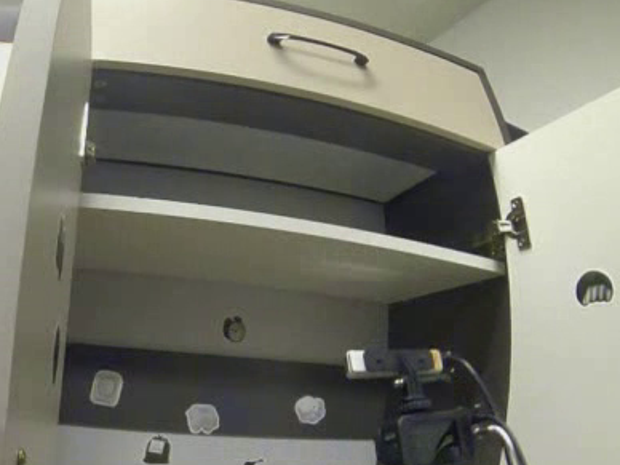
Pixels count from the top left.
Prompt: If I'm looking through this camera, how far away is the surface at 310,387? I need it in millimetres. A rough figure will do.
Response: 730

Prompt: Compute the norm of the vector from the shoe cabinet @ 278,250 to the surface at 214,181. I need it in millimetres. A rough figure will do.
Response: 279

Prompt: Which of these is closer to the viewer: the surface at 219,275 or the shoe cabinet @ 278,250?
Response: shoe cabinet @ 278,250

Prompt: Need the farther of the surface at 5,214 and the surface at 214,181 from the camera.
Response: surface at 214,181

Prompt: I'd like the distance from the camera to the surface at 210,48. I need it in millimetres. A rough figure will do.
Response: 549

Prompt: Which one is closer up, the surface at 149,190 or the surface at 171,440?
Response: surface at 171,440

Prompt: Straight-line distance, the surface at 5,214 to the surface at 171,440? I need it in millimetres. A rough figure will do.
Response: 593

